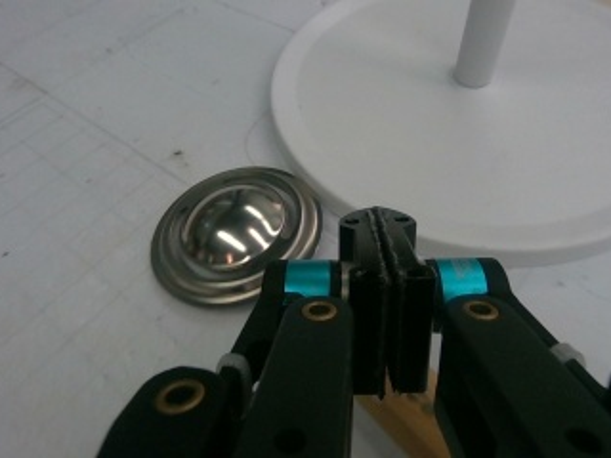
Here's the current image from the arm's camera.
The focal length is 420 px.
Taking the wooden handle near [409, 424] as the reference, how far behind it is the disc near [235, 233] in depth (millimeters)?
Looks like 68 mm.
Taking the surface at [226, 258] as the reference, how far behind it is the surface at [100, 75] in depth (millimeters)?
Looks like 90 mm.
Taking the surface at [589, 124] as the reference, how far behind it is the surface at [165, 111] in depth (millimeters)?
Looks like 49 mm.
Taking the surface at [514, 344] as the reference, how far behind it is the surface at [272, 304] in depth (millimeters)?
Looks like 21 mm.
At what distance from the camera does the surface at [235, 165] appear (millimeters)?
Looks like 203 mm.
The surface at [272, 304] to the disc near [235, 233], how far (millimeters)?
Roughly 94 mm in a straight line.
